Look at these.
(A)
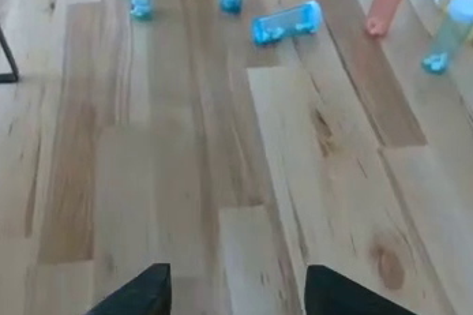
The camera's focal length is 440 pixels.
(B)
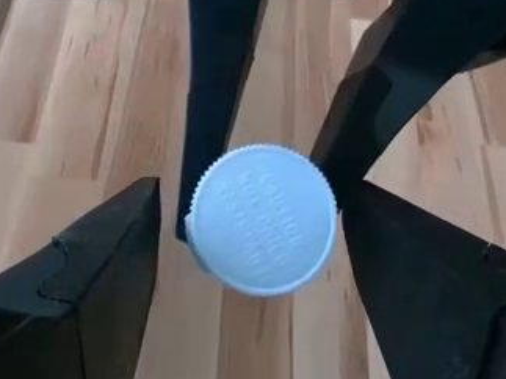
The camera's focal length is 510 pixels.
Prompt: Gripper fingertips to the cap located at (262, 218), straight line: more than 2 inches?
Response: no

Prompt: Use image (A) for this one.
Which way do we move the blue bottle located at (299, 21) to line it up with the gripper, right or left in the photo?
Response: left

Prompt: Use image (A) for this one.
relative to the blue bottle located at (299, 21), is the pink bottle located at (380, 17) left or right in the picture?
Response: right

